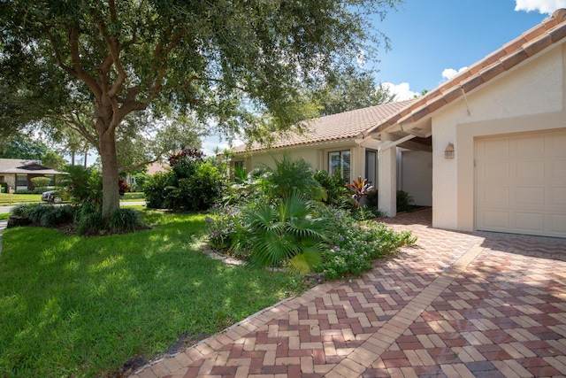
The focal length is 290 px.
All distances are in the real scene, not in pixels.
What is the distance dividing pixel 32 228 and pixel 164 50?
302 inches

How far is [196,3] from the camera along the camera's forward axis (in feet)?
16.5

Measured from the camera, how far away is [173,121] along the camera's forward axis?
17484 mm

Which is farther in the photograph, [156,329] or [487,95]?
[487,95]

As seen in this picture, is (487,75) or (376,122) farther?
(376,122)

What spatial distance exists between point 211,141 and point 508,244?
15732mm

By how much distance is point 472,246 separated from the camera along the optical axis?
20.9 feet

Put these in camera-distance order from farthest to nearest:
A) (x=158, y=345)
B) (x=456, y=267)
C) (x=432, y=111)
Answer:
(x=432, y=111) → (x=456, y=267) → (x=158, y=345)

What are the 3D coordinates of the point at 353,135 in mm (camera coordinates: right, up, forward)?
(2712, 2047, 11312)

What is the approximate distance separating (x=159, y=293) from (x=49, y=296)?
147 cm

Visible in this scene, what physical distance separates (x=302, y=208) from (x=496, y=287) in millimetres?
3258

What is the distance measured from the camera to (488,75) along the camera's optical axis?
7.16 metres

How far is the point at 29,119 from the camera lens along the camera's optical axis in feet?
35.0

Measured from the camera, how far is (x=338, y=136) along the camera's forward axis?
12.0m

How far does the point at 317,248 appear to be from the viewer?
5.21m

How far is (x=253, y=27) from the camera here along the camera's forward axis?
598 centimetres

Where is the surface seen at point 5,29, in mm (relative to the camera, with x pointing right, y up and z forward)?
(-5953, 3418, 6297)

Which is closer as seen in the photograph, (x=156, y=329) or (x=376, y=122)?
(x=156, y=329)

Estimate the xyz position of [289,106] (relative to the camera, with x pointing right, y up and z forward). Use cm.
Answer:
(18, 228, 812)

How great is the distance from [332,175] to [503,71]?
7.08 metres

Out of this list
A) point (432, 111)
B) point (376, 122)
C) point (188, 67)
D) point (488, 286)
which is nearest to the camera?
point (488, 286)

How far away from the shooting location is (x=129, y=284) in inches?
168

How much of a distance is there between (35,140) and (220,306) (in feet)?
51.1
